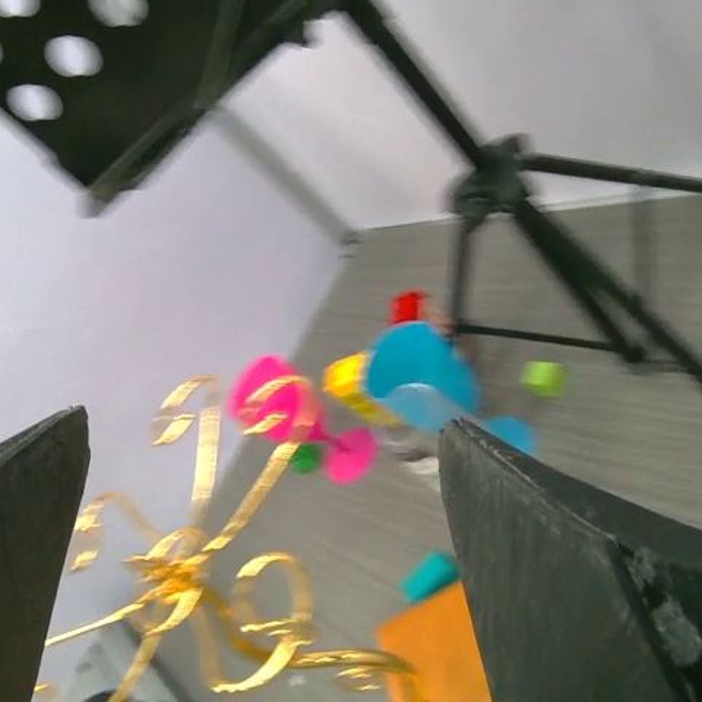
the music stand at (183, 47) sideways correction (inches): left by 1.8
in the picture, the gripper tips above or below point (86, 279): below
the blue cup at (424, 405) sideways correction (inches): right by 4.2
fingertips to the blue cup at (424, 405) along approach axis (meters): 0.161
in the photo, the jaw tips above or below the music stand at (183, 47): below
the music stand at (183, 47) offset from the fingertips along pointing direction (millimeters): 266
